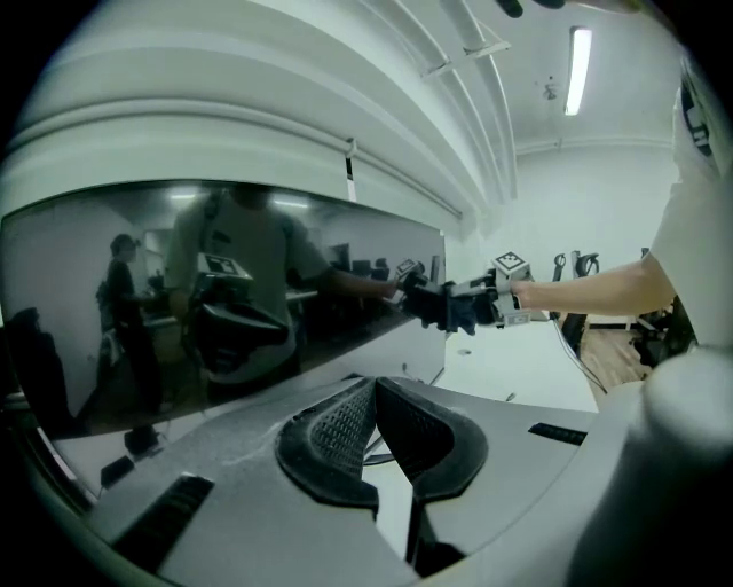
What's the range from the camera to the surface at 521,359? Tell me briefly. Looking through the camera, the surface at 521,359 is about 557 millimetres away.
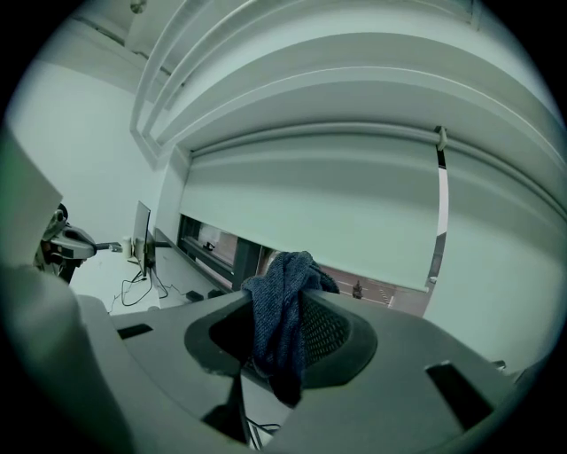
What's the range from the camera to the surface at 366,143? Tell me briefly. Looking through the camera, the surface at 366,143 is about 457 millimetres away.
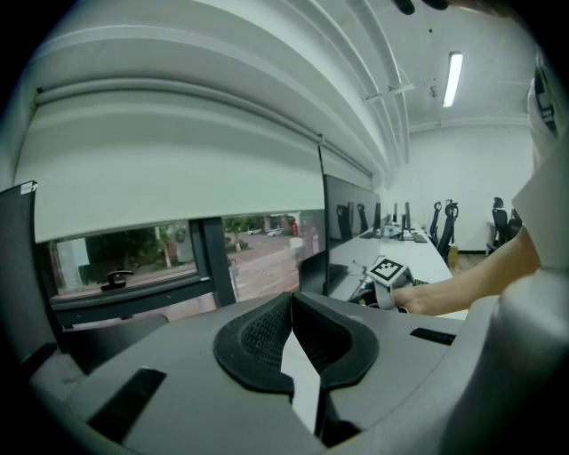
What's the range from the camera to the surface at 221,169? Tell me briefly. Looking through the camera, the surface at 221,169 is about 512 millimetres away.
